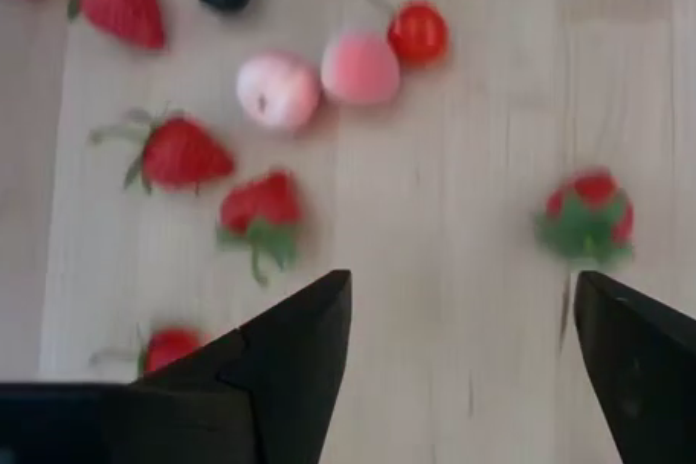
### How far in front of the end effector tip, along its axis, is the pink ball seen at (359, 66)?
approximately 10.2 cm

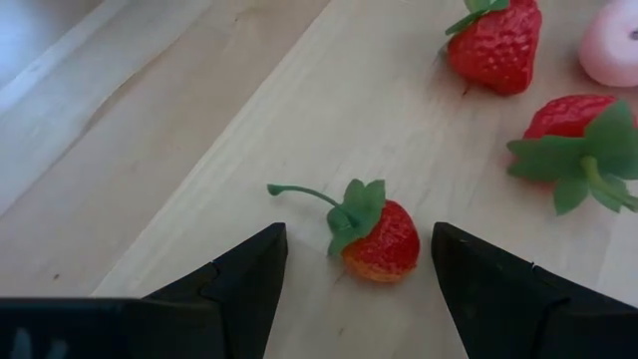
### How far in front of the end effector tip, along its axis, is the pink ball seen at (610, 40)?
approximately 3.2 cm

